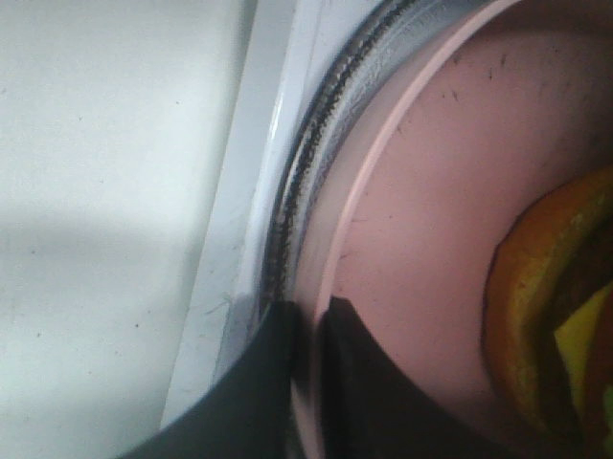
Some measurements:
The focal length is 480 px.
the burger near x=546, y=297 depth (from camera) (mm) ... 163
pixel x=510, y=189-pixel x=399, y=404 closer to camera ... pixel x=399, y=404
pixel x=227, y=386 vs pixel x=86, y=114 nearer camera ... pixel x=227, y=386
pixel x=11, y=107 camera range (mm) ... 142
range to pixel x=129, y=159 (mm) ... 159
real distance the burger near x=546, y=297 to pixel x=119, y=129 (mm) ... 153
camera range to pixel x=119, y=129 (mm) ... 156
